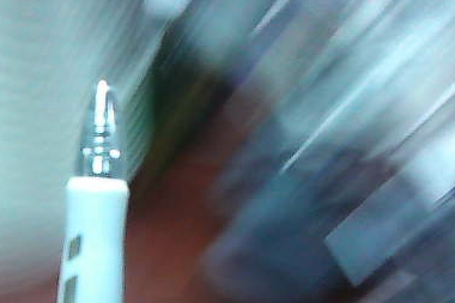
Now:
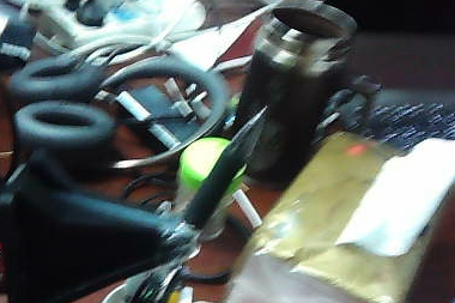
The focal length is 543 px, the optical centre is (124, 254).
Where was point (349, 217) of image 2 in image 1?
out of view
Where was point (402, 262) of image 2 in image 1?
out of view
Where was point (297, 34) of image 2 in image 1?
out of view
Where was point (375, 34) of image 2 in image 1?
out of view
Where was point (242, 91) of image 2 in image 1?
out of view
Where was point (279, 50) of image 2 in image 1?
out of view
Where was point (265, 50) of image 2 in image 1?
out of view
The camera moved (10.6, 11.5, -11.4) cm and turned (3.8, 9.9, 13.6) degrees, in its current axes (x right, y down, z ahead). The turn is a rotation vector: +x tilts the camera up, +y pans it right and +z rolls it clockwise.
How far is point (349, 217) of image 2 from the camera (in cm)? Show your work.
In image 1: out of view, so can't triangulate
Depth by eye ≈ 38.0 cm
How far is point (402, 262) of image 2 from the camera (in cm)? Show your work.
In image 1: out of view, so can't triangulate
Depth by eye ≈ 36.1 cm
